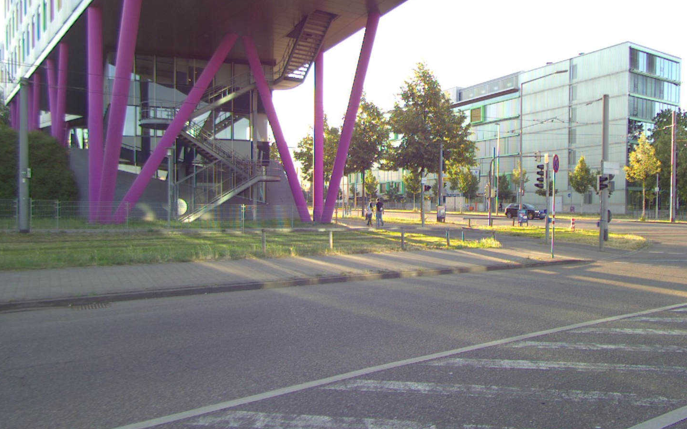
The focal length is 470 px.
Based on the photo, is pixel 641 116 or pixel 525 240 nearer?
pixel 525 240

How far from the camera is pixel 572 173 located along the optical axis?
54545mm

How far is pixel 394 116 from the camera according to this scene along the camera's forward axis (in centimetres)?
4131

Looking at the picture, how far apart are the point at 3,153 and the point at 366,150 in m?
29.6

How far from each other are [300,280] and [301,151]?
1977 inches

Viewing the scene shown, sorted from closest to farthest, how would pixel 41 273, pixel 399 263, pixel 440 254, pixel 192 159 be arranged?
pixel 41 273 → pixel 399 263 → pixel 440 254 → pixel 192 159

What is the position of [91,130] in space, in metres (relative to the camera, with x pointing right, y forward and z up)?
(-14.05, 27.53, 4.51)

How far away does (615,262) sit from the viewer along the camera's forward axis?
1282 cm

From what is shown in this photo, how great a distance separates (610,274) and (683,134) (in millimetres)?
74040

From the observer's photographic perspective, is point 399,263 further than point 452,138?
No

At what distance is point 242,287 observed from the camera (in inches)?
351

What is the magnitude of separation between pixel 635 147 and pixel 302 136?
35.8m

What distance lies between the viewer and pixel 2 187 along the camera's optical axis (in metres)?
29.4

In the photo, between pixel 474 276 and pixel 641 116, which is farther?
pixel 641 116

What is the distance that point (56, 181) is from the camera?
31874 mm

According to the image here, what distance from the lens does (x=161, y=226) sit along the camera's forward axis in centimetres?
2258

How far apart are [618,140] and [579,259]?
7009cm

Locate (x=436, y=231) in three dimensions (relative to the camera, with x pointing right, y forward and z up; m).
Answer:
(4.77, 23.82, -0.83)

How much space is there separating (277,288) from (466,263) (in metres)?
5.60

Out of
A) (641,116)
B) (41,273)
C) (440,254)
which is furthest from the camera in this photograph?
(641,116)

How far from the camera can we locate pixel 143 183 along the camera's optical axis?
34.7 meters

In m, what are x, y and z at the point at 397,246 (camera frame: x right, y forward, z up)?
(1.80, 15.43, -1.01)

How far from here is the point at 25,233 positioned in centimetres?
1971
